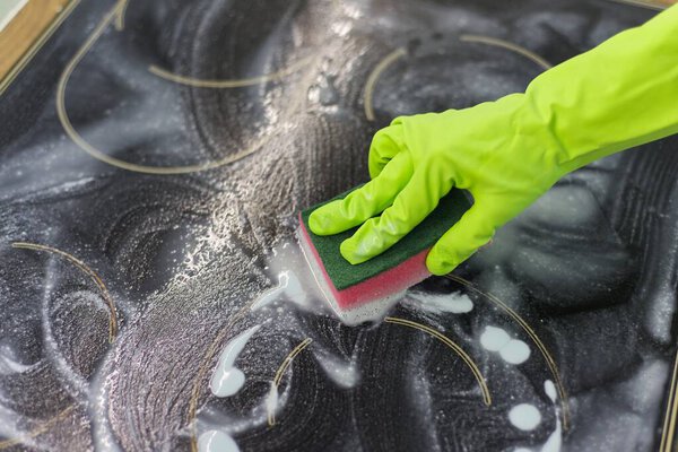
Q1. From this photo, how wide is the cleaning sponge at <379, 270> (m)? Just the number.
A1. 0.063

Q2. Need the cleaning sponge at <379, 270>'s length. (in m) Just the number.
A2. 0.090

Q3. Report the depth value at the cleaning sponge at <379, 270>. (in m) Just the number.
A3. 0.470

